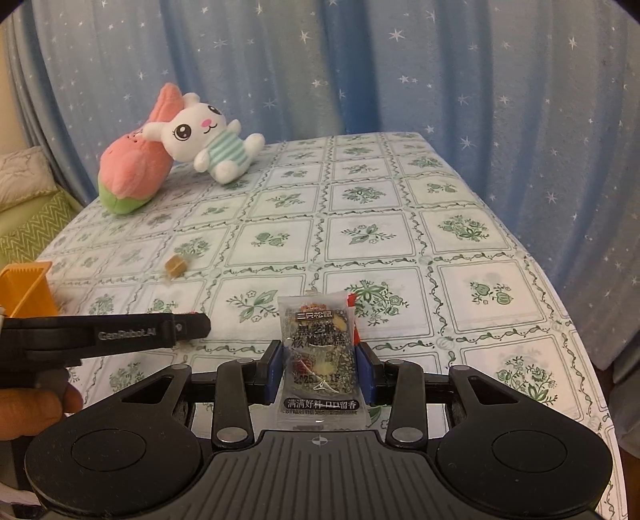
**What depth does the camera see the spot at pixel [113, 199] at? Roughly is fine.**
around 413 mm

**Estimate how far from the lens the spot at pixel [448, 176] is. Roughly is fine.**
around 378 mm

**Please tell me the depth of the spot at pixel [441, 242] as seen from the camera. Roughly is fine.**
around 277 mm

